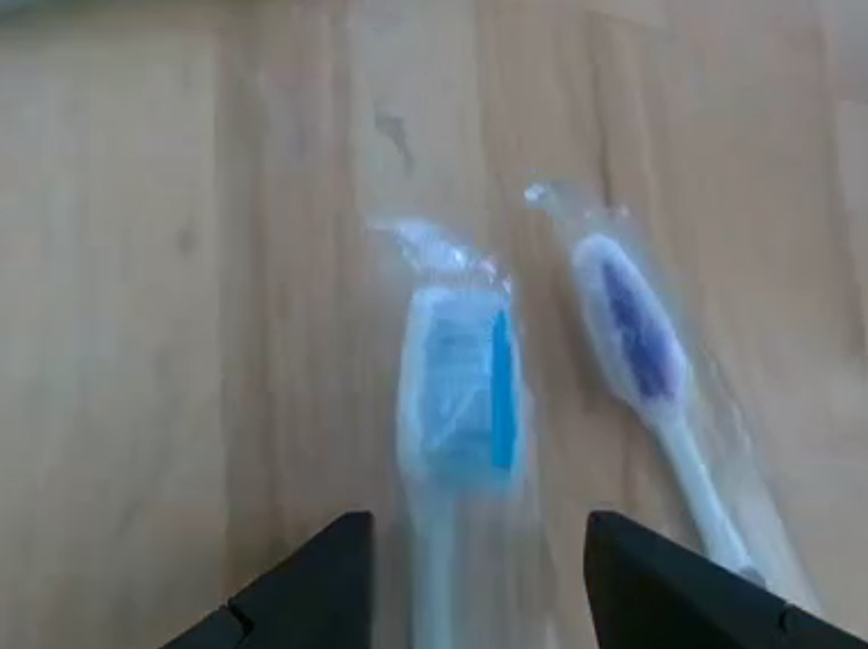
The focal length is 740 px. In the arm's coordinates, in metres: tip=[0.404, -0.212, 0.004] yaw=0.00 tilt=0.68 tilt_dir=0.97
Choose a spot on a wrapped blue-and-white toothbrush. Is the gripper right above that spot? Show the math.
Wrapped blue-and-white toothbrush: at (456, 447)
Spot straight below the gripper: (458, 537)
Gap right in the image ≈ -0.002 m
Gap up in the image ≈ 0.014 m
Image right, in the arm's axes = (cos(yaw), sin(yaw)) = (cos(0.00), sin(0.00)) = (1.000, 0.000)
Image up, in the arm's axes = (-sin(yaw), cos(yaw)) = (0.000, 1.000)
Move = gap right × image right + gap up × image up = -0.002 × (1.000, 0.000) + 0.014 × (0.000, 1.000) = (-0.002, 0.014) m
Goal = tip + move = (0.404, -0.212) + (-0.002, 0.014) = (0.402, -0.198) m
Length of the move = √((-0.002)² + 0.014²) = 0.014 m
Lined up (within 0.02 m)? 0.014 < 0.02, so yes
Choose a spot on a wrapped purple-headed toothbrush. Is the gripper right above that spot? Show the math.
Wrapped purple-headed toothbrush: at (641, 354)
Spot straight below the gripper: (458, 537)
Gap right in the image ≈ 0.034 m
Gap up in the image ≈ 0.032 m
Image right, in the arm's axes = (cos(yaw), sin(yaw)) = (cos(0.00), sin(0.00)) = (1.000, 0.000)
Image up, in the arm's axes = (-sin(yaw), cos(yaw)) = (0.000, 1.000)
Move = gap right × image right + gap up × image up = 0.034 × (1.000, 0.000) + 0.032 × (0.000, 1.000) = (0.034, 0.032) m
Goal = tip + move = (0.404, -0.212) + (0.034, 0.032) = (0.438, -0.180) m
Length of the move = √(0.034² + 0.032²) = 0.047 m
Lined up (within 0.02 m)? 0.047 ≥ 0.02, so no
